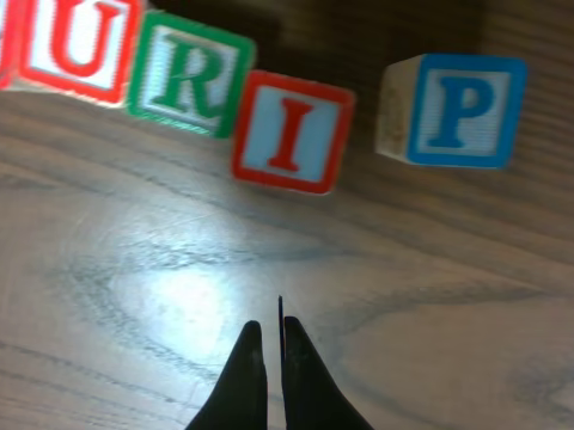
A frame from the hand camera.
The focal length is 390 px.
Prompt: Give the depth of the block near (451,94) relative to the camera.
[A] 10.5 centimetres [B] 5.0 centimetres [C] 22.2 centimetres [D] 2.3 centimetres
Response: [A]

Prompt: How much jaw opening does the cube near (193,57) require in centimeters?
Response: 2.9 centimetres

